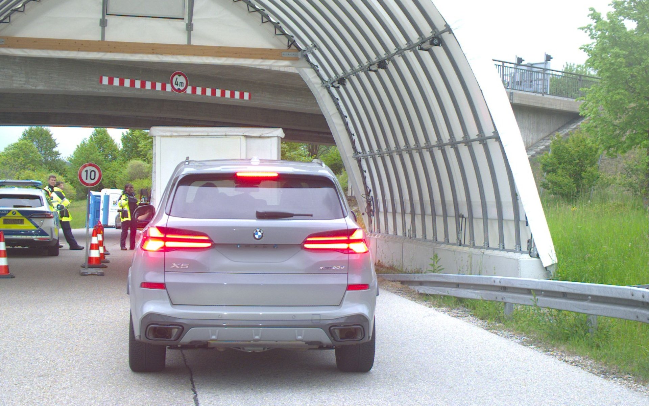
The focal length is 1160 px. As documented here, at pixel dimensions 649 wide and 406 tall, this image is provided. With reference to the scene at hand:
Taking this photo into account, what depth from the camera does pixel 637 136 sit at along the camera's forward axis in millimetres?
28753

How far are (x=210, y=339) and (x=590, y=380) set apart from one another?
323 cm

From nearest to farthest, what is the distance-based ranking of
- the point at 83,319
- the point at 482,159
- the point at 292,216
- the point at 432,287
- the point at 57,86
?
the point at 292,216 < the point at 83,319 < the point at 432,287 < the point at 482,159 < the point at 57,86

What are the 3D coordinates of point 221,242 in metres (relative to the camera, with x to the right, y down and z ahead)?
(-0.74, 0.32, 8.54)

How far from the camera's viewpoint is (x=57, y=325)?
41.4 ft

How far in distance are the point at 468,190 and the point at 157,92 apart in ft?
67.2

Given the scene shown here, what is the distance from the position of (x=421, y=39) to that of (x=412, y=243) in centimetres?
501

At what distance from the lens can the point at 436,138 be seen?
832 inches

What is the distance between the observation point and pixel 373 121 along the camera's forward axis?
25.2 m

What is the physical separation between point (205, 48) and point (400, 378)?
17393 mm

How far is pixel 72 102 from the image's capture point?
139ft

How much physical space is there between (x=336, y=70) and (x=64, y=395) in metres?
18.1

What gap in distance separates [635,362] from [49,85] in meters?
28.5

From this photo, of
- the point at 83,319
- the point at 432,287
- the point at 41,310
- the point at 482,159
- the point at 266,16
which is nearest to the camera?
the point at 83,319

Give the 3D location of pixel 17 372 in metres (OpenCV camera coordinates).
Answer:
(-2.46, 1.39, 9.34)

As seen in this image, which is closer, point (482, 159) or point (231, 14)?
point (482, 159)

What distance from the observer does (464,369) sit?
9919 millimetres

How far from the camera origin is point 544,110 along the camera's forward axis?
48.9 meters

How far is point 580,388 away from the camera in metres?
9.05

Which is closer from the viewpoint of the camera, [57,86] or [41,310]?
[41,310]

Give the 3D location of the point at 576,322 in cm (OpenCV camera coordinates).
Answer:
(263, 127, 1200)

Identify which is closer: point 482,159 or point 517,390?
point 517,390

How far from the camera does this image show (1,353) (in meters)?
10.5
